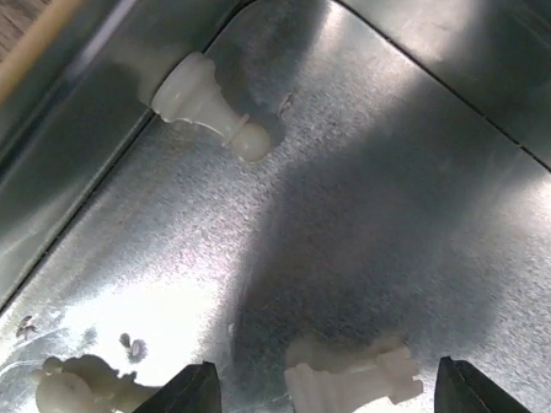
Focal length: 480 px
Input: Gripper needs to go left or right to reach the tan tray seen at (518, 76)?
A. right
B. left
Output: A. right
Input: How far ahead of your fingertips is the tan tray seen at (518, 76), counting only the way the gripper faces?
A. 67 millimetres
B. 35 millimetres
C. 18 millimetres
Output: C. 18 millimetres
